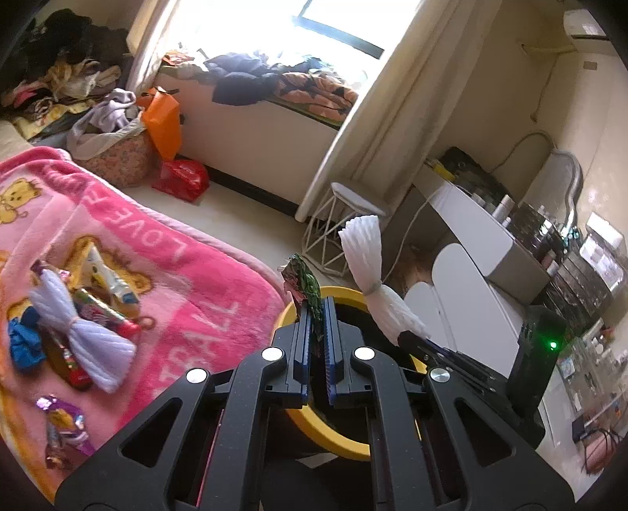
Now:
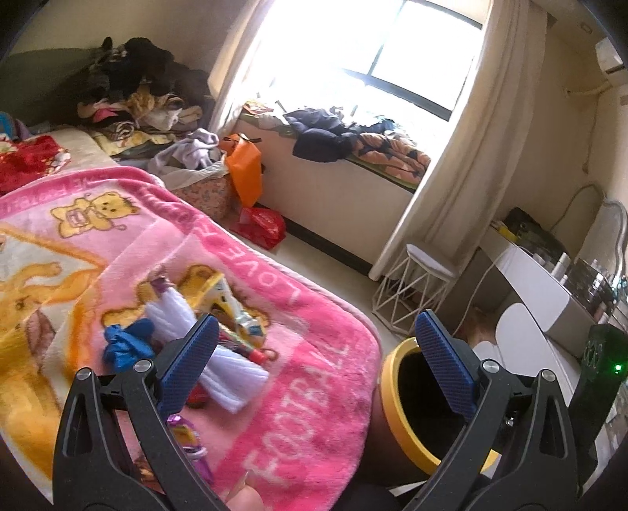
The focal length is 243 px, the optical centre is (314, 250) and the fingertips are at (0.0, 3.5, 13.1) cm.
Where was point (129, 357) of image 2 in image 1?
[22, 348]
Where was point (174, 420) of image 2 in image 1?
[45, 406]
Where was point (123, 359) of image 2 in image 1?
[18, 352]
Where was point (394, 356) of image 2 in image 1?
[285, 313]
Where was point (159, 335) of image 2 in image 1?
[43, 321]
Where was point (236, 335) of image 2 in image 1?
[108, 307]
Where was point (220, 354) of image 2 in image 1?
[91, 331]
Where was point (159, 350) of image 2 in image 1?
[45, 336]
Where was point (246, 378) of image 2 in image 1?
[115, 354]
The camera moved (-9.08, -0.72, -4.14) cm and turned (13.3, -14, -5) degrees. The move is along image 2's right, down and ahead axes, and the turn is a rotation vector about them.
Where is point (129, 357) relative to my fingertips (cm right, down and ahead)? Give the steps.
In image 1: (22, 348)
Lens distortion: too large to triangulate
Depth ≈ 16.2 cm
Right of the camera ≈ -17.4 cm
Down from the camera ≈ 10.1 cm
Offset = (right, down, depth) − fingertips = (-17.4, 10.1, 16.2) − (0.0, 3.5, 13.1) = (-17.4, 6.6, 3.1) cm
Is that point where the fingertips would close? no
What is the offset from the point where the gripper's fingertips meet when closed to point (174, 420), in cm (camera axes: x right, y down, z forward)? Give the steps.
In image 1: (45, 406)
Lens distortion: too large to triangulate
Depth ≈ 12.0 cm
Right of the camera ≈ -10.0 cm
Down from the camera ≈ 12.2 cm
Offset = (right, down, depth) − fingertips = (-10.0, 12.2, 12.0) − (0.0, 3.5, 13.1) = (-10.0, 8.7, -1.1) cm
Is that point where the fingertips would close? no
